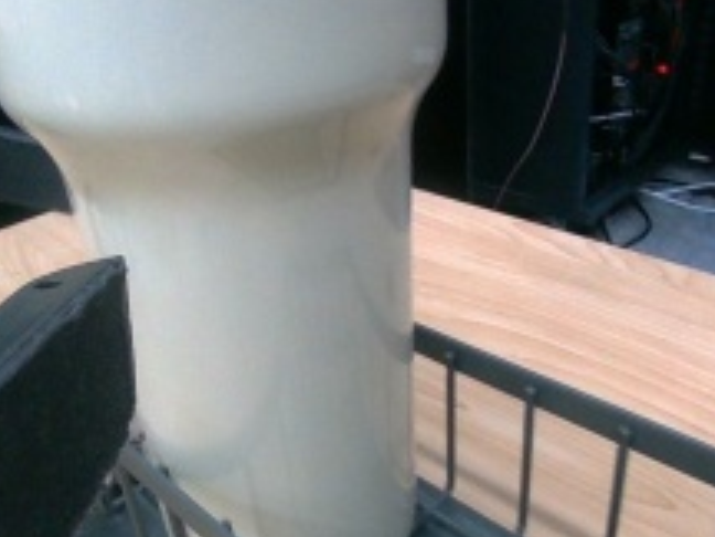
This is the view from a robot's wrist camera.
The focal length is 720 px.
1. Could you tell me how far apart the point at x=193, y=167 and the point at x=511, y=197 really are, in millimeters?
approx. 1785mm
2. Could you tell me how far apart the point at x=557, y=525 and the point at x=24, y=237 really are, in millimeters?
approx. 457mm
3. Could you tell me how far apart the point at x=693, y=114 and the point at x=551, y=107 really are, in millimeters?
approx. 696mm
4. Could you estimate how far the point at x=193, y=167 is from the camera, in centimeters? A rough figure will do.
approx. 13cm
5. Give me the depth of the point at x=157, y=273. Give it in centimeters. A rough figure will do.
approx. 15cm
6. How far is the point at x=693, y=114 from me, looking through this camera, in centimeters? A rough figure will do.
approx. 211cm
